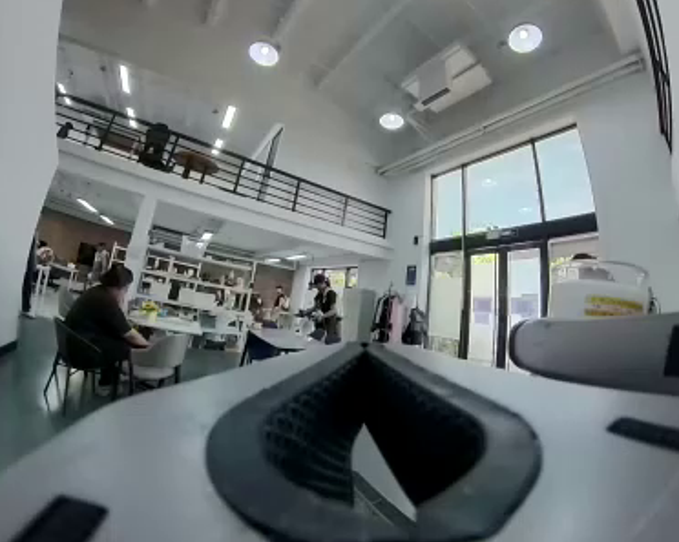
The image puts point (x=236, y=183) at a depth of 4.67 metres.
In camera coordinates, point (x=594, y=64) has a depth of 2.58 metres.
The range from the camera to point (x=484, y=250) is 4.80 metres.
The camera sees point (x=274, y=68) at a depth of 4.75 metres.
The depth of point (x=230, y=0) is 3.31 metres.
